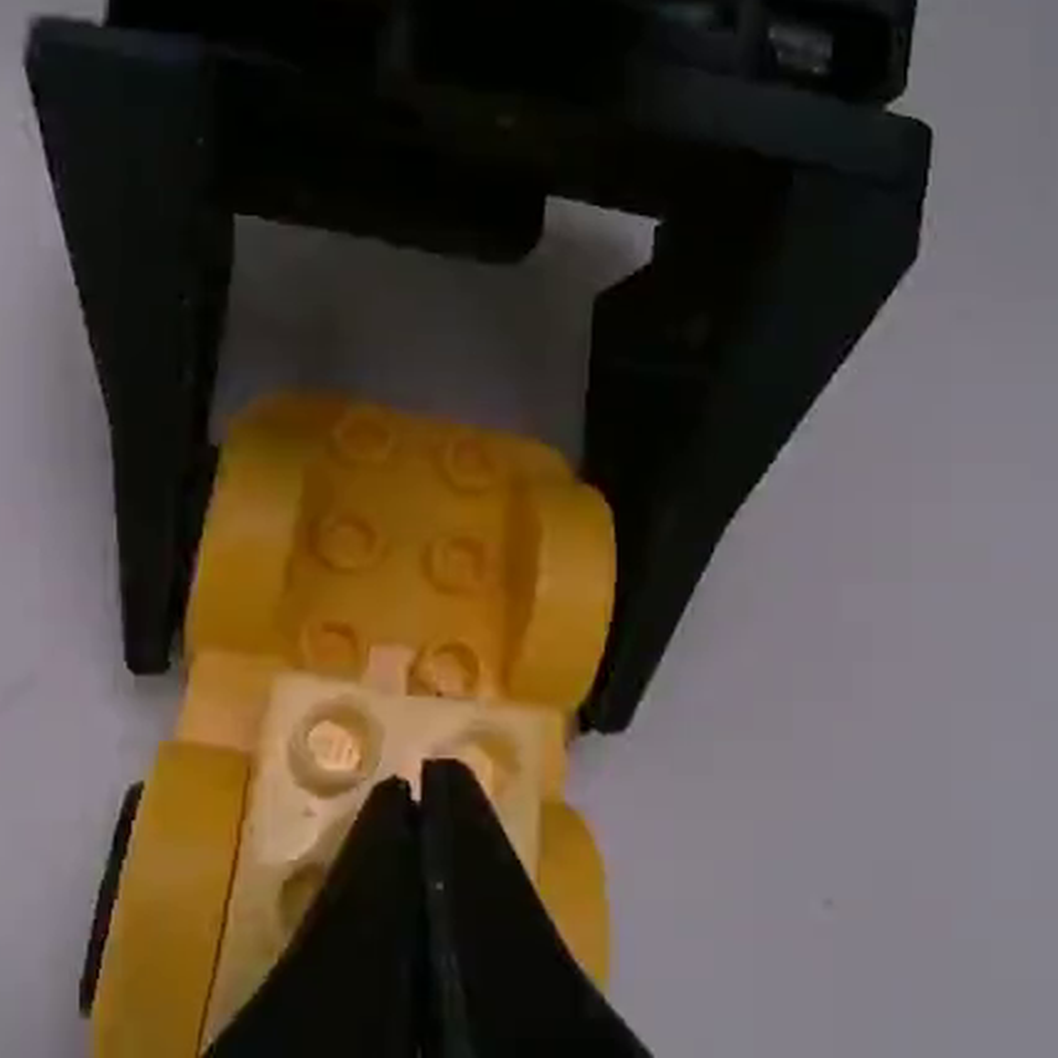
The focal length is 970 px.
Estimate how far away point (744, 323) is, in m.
0.118
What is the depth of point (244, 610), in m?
0.125
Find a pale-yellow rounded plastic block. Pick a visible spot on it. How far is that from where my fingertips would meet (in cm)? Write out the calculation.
Where the fingertips would meet: at (422, 823), depth: about 9.5 cm
Pale-yellow rounded plastic block: at (167, 920), depth: about 10.2 cm
Forward = object depth - fingertip depth = 10.2 - 9.5 = 0.7 cm
Right of the fingertips: about -2.7 cm
Down from the fingertips: about 1.3 cm
Total distance = sqrt(forward^2 + right^2 + down^2) = sqrt(0.7^2 + (-2.7)^2 + 1.3^2) = 3.1 cm
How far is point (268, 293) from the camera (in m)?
0.179
